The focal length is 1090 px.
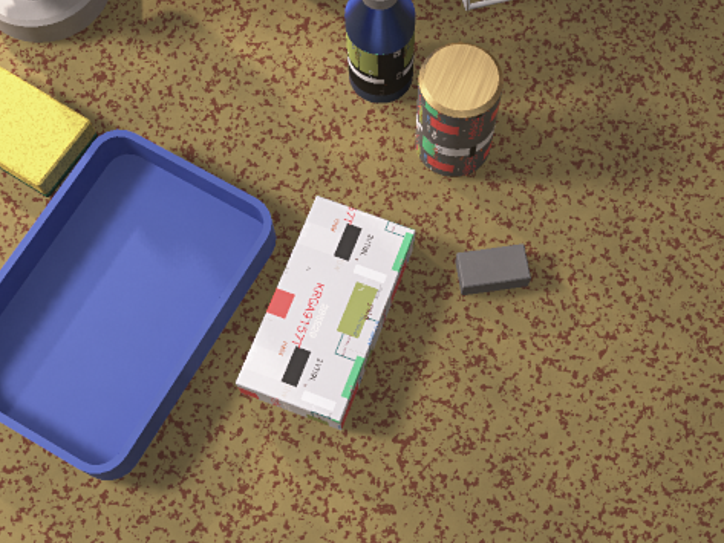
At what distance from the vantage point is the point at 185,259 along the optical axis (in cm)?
92.5

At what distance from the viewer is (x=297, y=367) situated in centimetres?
85.9

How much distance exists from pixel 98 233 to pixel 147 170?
69mm

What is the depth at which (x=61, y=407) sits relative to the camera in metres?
0.887

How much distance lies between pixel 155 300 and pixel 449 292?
0.245 m

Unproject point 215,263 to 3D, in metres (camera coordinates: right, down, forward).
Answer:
(-0.123, -0.006, 0.923)

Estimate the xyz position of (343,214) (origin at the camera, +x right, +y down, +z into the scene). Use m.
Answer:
(-0.015, -0.047, 0.899)

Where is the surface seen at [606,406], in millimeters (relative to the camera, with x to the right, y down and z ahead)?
(198, 109, 879)

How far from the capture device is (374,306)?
873 mm

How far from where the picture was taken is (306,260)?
34.92 inches

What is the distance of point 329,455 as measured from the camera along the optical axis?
0.872 metres

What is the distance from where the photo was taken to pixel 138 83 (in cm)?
98.3

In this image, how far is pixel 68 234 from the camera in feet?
3.065

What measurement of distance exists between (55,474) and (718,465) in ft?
1.724

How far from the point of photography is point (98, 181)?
95.0 cm
